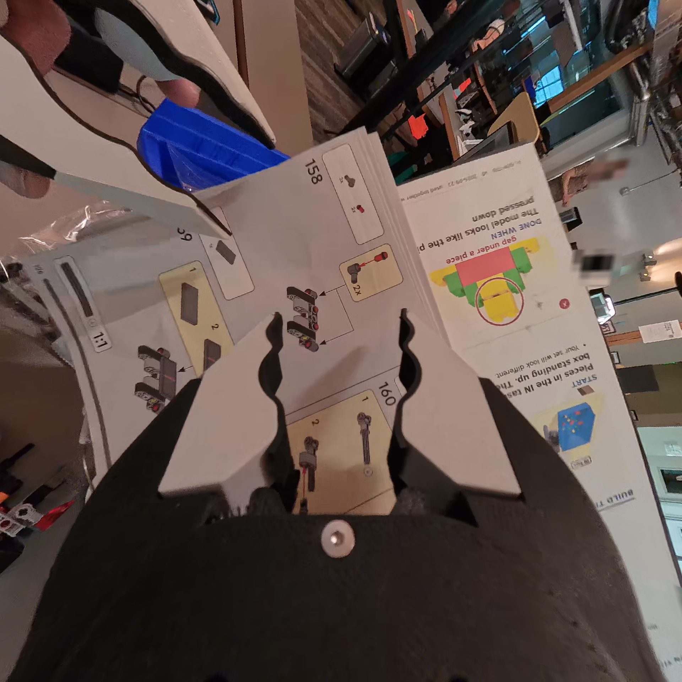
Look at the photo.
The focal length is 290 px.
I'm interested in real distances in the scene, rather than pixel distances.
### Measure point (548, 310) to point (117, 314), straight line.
About 0.251 meters

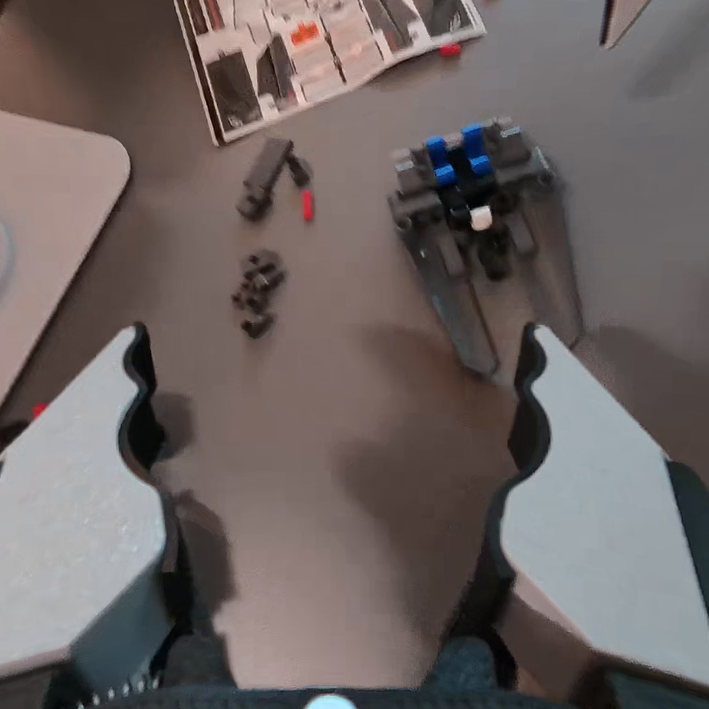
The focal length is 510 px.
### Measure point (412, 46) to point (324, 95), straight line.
About 0.053 meters

